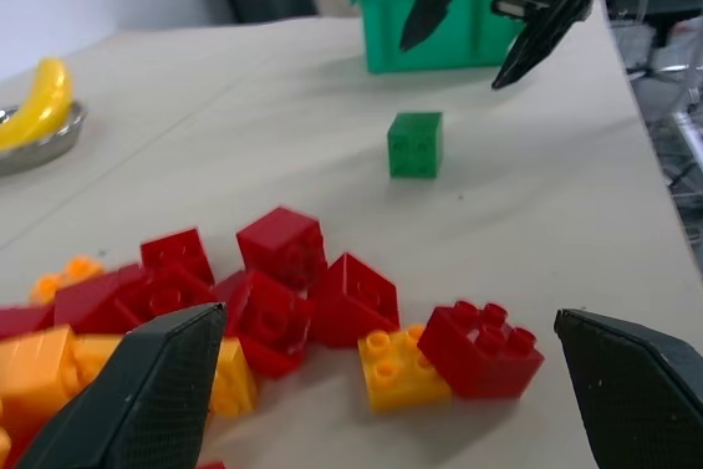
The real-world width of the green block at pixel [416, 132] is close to 4 cm.
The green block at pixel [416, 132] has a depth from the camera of 32 cm.
